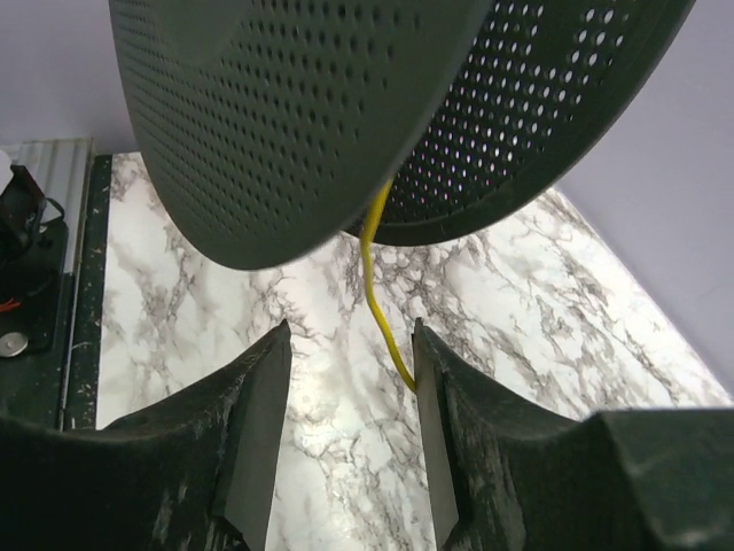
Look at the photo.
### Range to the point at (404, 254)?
Around 63.3 centimeters

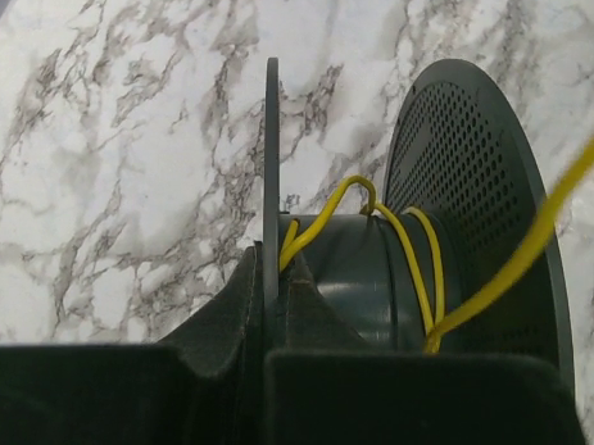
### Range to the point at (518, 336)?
Around 12.7 centimeters

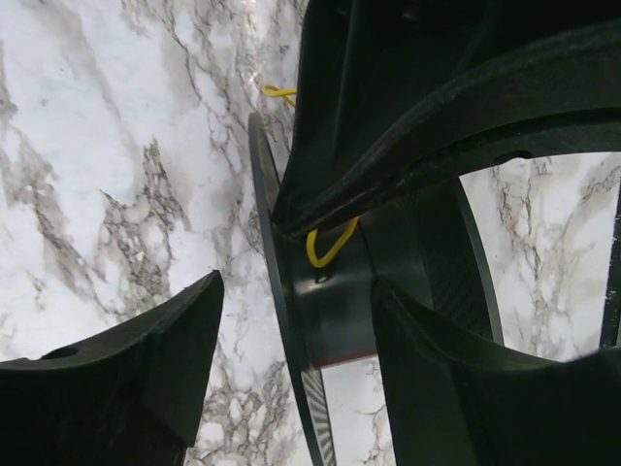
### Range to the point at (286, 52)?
Around 27.9 centimeters

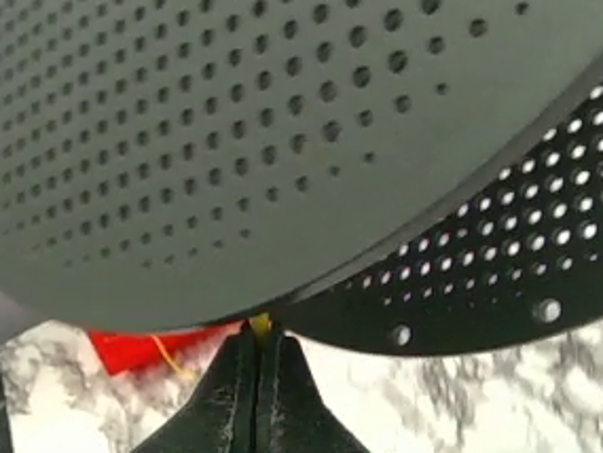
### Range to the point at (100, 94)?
Around 11.5 centimeters

